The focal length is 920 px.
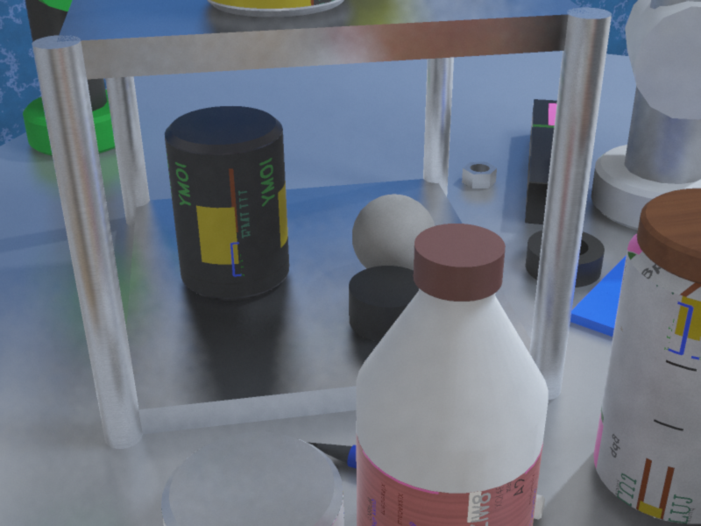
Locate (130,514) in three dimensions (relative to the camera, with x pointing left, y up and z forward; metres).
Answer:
(0.111, -0.126, 0.461)

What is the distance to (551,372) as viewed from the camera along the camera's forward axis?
0.527m

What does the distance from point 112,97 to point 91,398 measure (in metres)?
0.245

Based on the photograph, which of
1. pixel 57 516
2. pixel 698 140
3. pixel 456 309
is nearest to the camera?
pixel 456 309

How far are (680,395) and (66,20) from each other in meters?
0.331

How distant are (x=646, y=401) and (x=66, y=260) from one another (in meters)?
0.440

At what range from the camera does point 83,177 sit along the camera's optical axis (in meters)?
0.423

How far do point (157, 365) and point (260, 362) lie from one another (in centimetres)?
6.1

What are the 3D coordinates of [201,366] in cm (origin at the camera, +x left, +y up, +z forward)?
(8.8, -6.1, 53.9)

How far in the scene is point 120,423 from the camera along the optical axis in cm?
49.5

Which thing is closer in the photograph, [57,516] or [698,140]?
[57,516]

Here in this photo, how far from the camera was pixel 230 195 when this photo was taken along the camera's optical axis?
1.834 ft

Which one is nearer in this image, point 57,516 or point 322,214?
point 57,516

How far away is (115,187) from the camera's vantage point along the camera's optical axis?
0.795 m

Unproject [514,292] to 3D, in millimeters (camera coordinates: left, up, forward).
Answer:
(-115, -21, 641)

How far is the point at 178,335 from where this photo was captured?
567 mm

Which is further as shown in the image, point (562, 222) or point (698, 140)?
point (698, 140)

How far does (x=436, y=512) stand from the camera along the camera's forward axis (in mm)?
318

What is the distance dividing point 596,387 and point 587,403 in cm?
1.7

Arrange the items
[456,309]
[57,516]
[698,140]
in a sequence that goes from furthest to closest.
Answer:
1. [698,140]
2. [57,516]
3. [456,309]

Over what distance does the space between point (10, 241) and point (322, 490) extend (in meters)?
0.399

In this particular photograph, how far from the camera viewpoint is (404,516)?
324mm

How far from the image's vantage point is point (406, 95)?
0.988m
